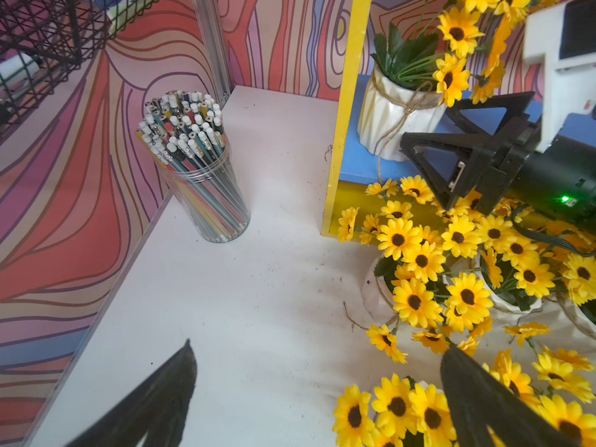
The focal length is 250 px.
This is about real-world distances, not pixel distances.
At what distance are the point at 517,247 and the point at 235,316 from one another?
1.105 feet

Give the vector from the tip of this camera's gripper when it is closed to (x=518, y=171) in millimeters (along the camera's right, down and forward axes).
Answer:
(162, -86, 83)

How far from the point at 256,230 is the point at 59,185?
0.773 ft

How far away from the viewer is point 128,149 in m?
0.396

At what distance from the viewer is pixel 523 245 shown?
9.22 inches

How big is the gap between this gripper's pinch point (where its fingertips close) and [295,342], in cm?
24.9

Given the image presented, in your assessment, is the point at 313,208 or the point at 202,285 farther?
the point at 313,208

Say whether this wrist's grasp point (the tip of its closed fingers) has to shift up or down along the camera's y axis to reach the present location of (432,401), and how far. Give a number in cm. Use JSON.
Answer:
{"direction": "down", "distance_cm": 6.6}

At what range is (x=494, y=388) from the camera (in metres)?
0.068

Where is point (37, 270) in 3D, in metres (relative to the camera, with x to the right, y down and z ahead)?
(-0.287, 0.048, 0.300)

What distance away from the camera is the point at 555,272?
228 millimetres

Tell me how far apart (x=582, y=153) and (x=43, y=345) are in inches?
22.25

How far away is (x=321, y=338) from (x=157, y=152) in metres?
0.275

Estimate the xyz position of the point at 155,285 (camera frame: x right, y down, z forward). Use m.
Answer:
(-0.198, 0.081, 0.370)

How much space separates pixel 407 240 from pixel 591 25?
17.6 centimetres

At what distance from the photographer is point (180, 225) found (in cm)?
41.5

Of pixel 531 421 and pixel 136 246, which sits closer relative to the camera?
pixel 531 421

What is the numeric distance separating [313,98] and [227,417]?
577mm

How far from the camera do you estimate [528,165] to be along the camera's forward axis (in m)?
0.186

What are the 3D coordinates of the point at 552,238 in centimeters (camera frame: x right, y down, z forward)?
(23.2, 1.3, 21.0)

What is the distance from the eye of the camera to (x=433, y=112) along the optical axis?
0.238 m

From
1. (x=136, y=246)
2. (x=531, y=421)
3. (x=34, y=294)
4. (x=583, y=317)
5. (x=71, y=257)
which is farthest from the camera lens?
(x=136, y=246)

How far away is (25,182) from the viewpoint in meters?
0.276

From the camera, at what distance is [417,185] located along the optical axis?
9.87 inches

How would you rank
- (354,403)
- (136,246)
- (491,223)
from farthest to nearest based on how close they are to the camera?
(136,246), (491,223), (354,403)

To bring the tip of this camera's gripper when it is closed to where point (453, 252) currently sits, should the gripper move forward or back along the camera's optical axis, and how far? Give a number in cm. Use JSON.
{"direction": "forward", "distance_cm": 12.6}

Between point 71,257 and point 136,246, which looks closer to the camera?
point 71,257
